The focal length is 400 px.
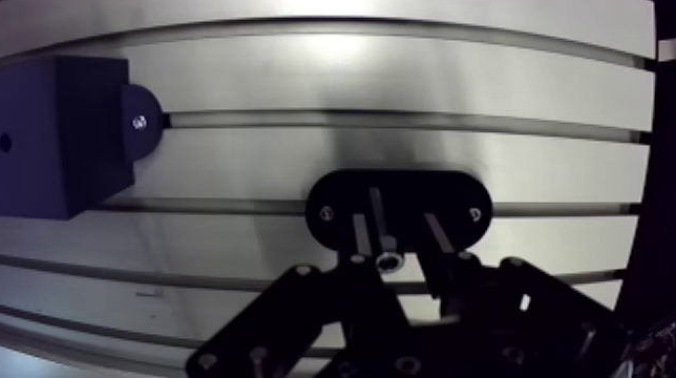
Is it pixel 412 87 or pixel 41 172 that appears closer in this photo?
pixel 41 172

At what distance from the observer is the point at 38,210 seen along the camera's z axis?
150 mm

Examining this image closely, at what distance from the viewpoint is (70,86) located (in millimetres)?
149

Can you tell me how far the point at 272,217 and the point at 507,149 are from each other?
14.0 cm

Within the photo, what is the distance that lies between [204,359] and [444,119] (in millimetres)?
178

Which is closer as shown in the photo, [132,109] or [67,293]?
[132,109]

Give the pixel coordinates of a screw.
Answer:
(140, 122)

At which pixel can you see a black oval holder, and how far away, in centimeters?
(459,203), 20.9 centimeters

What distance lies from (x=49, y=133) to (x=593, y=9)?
0.300 meters

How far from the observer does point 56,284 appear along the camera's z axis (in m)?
0.238

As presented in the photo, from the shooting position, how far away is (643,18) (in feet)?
0.632

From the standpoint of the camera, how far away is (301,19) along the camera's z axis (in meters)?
0.204

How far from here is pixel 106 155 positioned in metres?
0.185

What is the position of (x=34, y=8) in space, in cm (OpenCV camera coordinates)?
(-19.8, -12.0, 18.8)

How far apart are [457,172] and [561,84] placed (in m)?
0.086

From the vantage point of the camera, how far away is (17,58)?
0.200m

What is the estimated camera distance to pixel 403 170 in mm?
212

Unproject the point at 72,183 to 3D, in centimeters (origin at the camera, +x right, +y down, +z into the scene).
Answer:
(-12.1, -0.3, 15.5)

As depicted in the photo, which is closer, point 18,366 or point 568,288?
point 568,288
